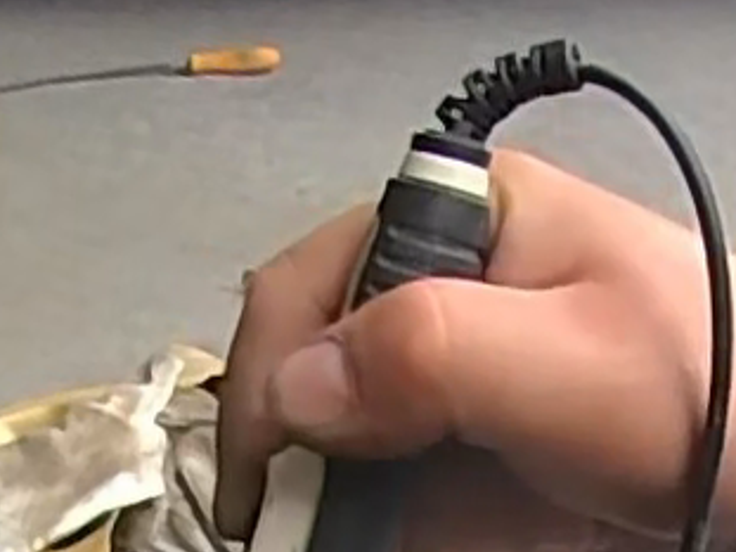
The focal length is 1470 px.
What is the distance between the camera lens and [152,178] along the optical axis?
1.264 metres

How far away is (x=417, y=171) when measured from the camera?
9.64 inches

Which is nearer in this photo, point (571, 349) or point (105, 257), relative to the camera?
point (571, 349)

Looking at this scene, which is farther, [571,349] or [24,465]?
[24,465]

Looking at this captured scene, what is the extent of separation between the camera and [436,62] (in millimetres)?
1532

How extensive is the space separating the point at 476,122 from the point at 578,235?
1.00 inches

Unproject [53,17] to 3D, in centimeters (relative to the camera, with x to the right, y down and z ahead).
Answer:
(-36.6, -30.1, 169.1)

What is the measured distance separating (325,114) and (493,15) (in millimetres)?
360

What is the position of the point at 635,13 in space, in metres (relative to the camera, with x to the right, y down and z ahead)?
(0.314, -0.310, 1.761)

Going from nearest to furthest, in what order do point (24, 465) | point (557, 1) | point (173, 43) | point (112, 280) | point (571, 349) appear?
point (571, 349), point (24, 465), point (112, 280), point (173, 43), point (557, 1)

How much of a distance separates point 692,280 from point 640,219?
0.017 meters

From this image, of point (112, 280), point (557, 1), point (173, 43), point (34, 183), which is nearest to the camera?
point (112, 280)

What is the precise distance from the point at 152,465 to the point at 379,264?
1.684ft

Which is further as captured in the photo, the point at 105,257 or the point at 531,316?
the point at 105,257

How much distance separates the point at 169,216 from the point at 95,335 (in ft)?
0.646

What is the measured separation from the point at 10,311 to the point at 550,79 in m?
0.858

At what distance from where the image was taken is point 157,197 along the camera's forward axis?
122.5cm

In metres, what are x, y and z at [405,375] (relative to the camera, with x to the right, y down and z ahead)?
(0.006, 0.015, 0.224)

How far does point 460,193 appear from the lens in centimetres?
24.3

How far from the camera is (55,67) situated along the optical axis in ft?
5.102

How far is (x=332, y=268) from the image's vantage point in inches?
10.05

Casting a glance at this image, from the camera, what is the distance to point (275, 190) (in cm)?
124.8

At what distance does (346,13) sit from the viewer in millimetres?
1671
